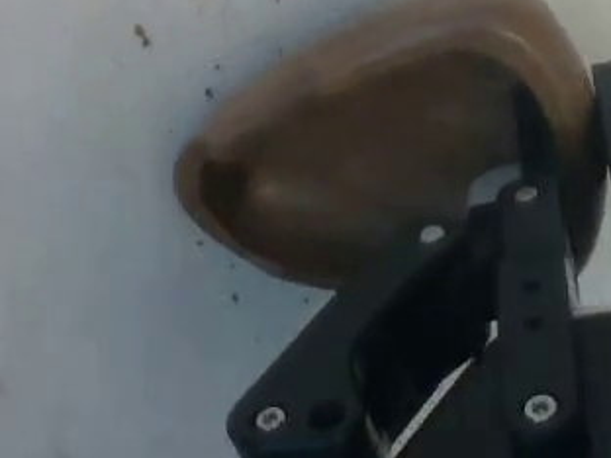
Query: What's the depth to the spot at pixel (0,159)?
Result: Close to 29.7 cm.
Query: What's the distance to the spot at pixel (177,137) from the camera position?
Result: I'd estimate 29.7 cm.
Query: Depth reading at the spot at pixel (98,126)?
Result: It's roughly 29.3 cm from the lens.
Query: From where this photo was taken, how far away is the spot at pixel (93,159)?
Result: The spot at pixel (93,159) sits about 29.8 cm away.
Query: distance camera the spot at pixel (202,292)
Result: The spot at pixel (202,292) sits about 32.4 cm away.
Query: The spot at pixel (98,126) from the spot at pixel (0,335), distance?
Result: My estimate is 7.1 cm.
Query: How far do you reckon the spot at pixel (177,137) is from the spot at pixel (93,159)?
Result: Straight line: 2.1 cm.
